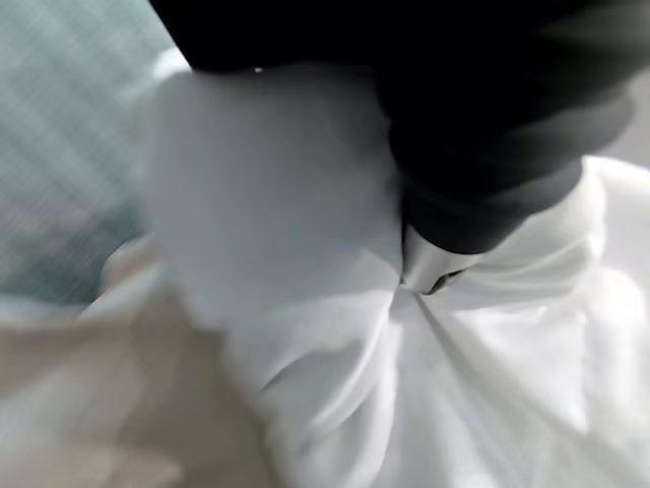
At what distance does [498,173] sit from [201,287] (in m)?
0.114

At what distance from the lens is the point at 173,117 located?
0.335ft

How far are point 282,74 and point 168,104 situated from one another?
0.039 meters

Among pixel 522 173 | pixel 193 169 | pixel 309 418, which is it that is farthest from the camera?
pixel 309 418

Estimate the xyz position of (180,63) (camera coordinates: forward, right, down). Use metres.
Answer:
(0.096, -0.048, -0.059)

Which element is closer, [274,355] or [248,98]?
[248,98]

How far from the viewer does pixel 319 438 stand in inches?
5.81

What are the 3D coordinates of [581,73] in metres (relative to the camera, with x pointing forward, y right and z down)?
(0.060, 0.049, -0.035)

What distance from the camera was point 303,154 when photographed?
10.6 cm

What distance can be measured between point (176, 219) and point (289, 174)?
0.156 feet

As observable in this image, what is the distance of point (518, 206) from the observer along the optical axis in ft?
0.293

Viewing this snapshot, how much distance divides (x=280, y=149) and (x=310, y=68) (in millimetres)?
26

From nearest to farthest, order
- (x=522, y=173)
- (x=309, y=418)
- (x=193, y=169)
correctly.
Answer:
(x=522, y=173)
(x=193, y=169)
(x=309, y=418)

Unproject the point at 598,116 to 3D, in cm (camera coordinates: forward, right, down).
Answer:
(7.0, 6.1, -3.1)

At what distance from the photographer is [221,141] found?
0.105 metres

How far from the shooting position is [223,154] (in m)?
0.106

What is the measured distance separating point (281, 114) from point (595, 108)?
83 mm

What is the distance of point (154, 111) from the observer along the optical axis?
0.334 ft

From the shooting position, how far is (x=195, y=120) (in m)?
0.102

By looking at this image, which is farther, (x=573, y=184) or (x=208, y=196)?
(x=208, y=196)

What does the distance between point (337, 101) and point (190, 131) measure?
1.99 inches

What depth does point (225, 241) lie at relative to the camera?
0.387 ft

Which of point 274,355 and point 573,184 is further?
point 274,355
